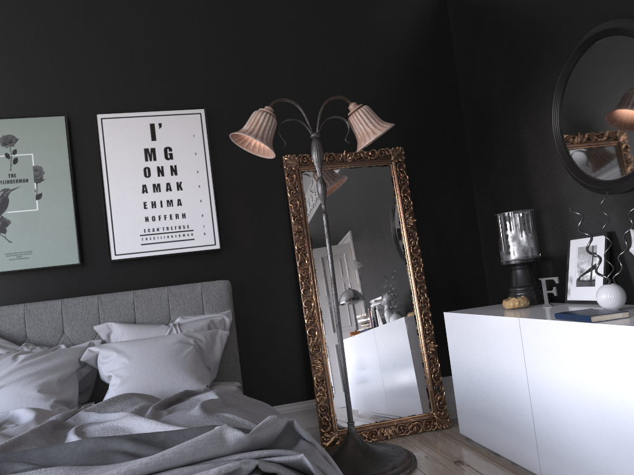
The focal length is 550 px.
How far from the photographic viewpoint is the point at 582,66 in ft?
10.3

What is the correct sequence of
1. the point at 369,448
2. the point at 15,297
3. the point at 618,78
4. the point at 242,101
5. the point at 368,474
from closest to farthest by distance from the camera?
the point at 618,78 < the point at 368,474 < the point at 369,448 < the point at 15,297 < the point at 242,101

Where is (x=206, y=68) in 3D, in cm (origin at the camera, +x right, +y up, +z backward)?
(-84, 136, -416)

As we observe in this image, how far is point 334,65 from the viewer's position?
438 cm

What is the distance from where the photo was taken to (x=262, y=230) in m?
4.15

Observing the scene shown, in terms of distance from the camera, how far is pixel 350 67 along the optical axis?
4.41 m

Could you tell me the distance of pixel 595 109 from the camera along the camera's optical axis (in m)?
3.08

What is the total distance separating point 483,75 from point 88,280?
130 inches

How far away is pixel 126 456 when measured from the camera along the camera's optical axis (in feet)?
6.02

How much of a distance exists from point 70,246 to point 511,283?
9.95 ft

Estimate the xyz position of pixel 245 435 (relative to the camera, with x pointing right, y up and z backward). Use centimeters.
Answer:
(-23, -60, -176)

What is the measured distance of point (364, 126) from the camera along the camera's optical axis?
3.61 meters

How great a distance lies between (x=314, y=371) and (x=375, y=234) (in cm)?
114

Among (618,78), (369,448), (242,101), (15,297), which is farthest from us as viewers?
(242,101)

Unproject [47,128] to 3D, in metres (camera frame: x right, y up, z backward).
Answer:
(-1.89, 0.84, -3.84)

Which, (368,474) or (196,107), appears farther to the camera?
(196,107)

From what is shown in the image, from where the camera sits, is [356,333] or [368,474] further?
[356,333]

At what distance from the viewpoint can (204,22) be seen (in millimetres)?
4187

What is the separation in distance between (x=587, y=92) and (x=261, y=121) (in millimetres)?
1918

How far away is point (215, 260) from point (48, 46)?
194 centimetres

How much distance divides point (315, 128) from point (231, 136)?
982 mm

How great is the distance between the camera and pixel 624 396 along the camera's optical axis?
225cm

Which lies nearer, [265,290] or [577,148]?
[577,148]
